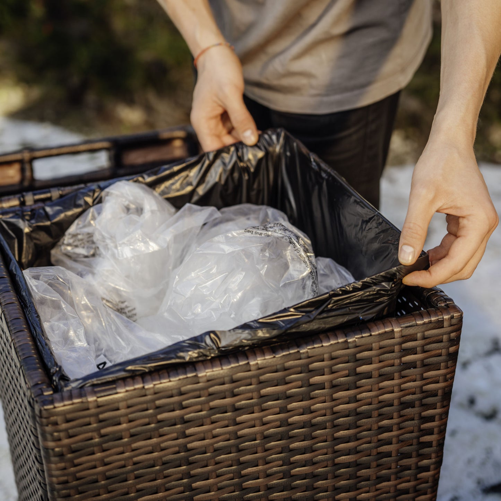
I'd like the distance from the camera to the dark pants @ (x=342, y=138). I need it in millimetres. 1191
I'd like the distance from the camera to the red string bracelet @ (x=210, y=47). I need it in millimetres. 1132
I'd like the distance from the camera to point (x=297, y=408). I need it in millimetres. 835
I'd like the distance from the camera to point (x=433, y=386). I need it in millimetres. 871
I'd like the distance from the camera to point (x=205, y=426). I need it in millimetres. 812
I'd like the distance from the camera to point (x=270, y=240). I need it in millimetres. 979
